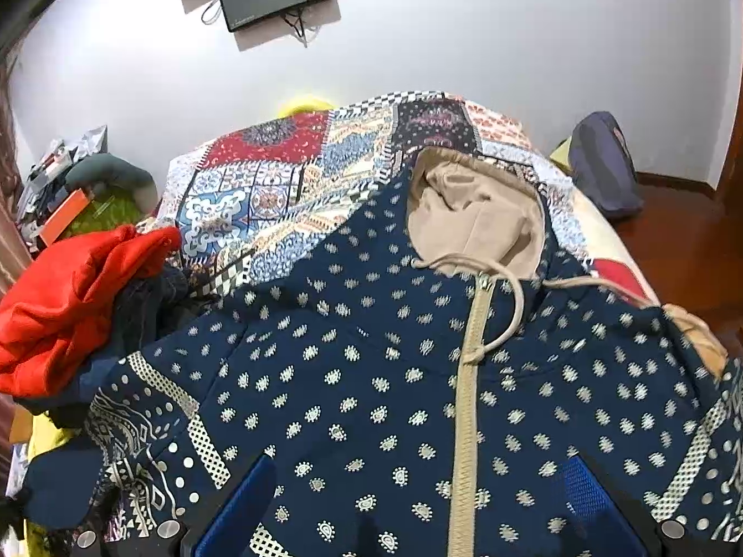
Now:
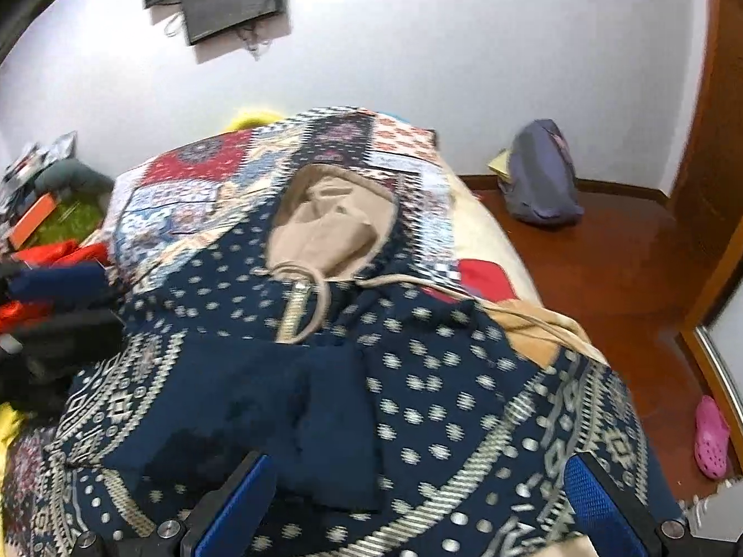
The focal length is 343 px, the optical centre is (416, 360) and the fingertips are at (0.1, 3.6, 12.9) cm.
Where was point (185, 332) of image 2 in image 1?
[334, 335]
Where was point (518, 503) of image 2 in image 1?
[724, 499]
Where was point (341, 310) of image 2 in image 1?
[534, 312]
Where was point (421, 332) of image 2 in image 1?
[621, 339]
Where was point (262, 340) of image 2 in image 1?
[449, 345]
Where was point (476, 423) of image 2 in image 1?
[680, 429]
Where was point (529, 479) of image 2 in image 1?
[730, 477]
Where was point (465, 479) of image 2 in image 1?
[681, 483]
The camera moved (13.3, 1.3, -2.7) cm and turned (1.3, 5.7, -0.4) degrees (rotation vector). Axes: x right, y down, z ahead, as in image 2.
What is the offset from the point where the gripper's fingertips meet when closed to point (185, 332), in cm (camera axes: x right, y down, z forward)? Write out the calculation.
In image 1: (334, 335)
Lens distortion: too large to triangulate
Estimated depth ≈ 26.7 cm
Right of the camera ≈ -21.7 cm
Down from the camera ≈ -2.6 cm
Offset = (right, down, depth) - fingertips = (-21.7, -2.6, 26.7) - (0.1, 3.6, 12.9) = (-21.8, -6.2, 13.8) cm
Between the fingers? no
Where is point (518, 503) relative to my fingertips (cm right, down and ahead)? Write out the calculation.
In image 1: (724, 499)
Lens distortion: too large to triangulate
Estimated depth ≈ 19.5 cm
Right of the camera ≈ 6.4 cm
Down from the camera ≈ 8.9 cm
Offset = (right, down, depth) - fingertips = (6.4, 8.9, 19.5) - (0.1, 3.6, 12.9) = (6.3, 5.3, 6.6) cm
Between the fingers? no
